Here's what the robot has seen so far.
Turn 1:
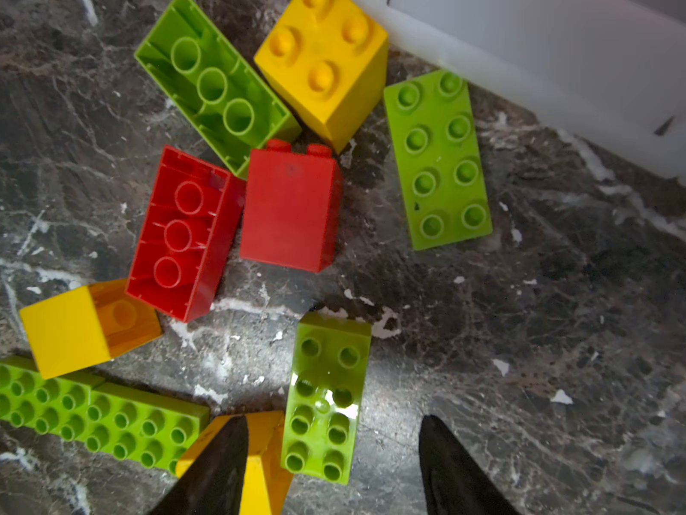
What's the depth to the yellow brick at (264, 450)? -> 0.118m
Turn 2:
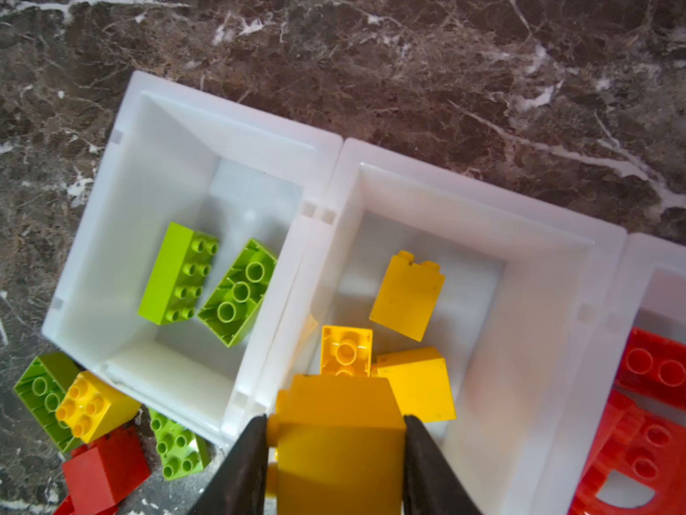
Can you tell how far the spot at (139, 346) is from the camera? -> 0.200m
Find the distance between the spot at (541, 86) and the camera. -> 0.204m
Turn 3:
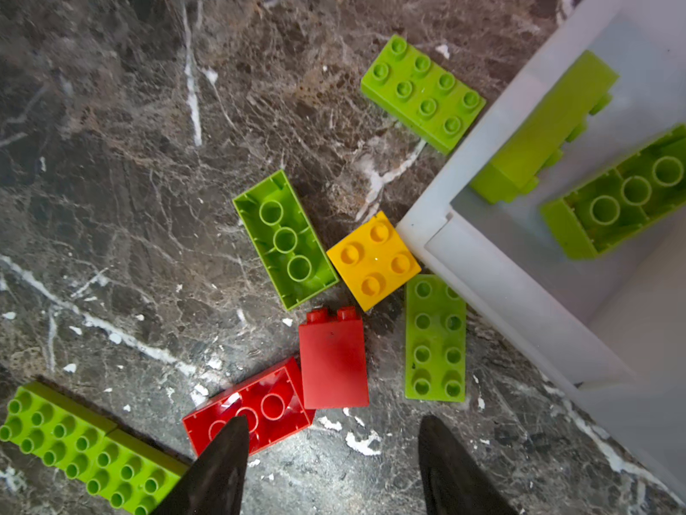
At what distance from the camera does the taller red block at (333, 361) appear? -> 0.138m
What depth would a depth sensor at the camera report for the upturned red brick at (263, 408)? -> 0.148m
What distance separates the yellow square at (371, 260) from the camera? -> 0.132m
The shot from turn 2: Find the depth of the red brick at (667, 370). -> 0.158m
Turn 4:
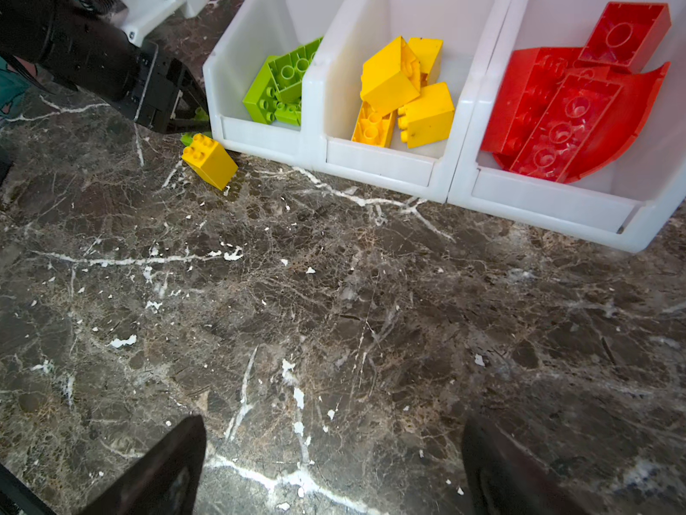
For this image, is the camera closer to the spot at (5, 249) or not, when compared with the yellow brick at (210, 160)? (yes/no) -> No
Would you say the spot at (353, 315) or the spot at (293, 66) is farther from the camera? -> The spot at (293, 66)
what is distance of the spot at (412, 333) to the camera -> 0.224m
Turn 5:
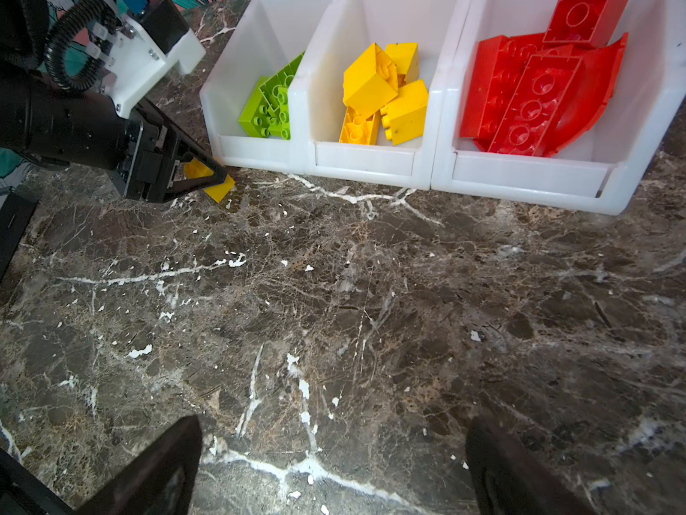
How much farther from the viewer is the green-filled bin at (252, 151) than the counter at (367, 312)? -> 0.058m
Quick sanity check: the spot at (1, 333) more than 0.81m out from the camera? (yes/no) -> No
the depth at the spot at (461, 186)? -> 0.224m
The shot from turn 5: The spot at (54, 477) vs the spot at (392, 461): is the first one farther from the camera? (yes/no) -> Yes
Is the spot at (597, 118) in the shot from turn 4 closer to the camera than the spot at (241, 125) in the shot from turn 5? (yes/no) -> Yes
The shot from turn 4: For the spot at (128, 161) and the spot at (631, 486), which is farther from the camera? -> The spot at (128, 161)
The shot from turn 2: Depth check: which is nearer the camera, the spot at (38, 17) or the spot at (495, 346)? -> The spot at (495, 346)
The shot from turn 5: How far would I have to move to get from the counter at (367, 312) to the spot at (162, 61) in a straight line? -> 0.241m
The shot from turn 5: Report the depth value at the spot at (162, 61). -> 0.215m
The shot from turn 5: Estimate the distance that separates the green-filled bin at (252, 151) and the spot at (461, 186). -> 0.206m
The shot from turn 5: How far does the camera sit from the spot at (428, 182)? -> 0.233m
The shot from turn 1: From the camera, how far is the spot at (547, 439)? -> 0.131m
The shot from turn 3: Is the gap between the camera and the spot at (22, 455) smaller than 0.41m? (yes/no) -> Yes
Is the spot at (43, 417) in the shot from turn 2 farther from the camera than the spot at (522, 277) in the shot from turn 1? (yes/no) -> Yes
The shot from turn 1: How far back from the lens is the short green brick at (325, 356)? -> 0.120m
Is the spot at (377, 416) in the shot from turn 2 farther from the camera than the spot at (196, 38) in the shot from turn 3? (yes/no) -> No
